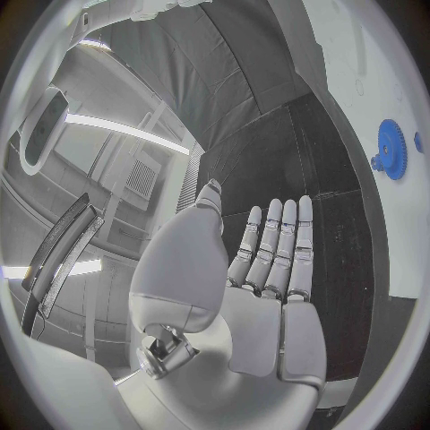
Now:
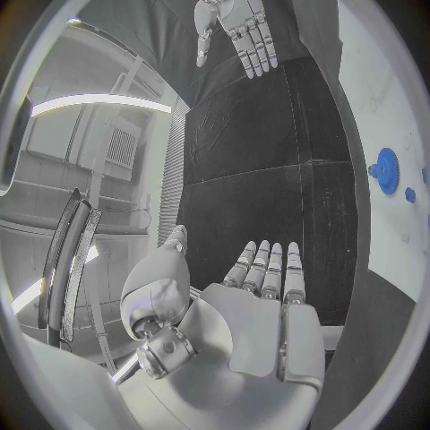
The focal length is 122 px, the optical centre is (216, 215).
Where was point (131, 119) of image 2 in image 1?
[153, 155]
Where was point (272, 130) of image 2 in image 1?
[279, 168]
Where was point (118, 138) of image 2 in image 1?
[140, 170]
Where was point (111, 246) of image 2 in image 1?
[117, 268]
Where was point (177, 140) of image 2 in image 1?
[192, 179]
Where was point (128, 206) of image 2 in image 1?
[140, 234]
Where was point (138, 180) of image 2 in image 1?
[153, 212]
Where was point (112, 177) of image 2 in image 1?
[129, 204]
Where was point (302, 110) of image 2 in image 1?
[307, 145]
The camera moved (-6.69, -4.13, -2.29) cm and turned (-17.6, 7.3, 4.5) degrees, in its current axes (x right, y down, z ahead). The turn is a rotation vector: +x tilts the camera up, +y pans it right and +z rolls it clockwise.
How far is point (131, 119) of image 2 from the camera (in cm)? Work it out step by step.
Match in image 1: (153, 155)
Lens distortion: too large to triangulate
Estimated depth ≈ 144.3 cm
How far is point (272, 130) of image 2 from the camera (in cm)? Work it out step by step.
Match in image 1: (279, 168)
Lens distortion: too large to triangulate
Estimated depth ≈ 64.2 cm
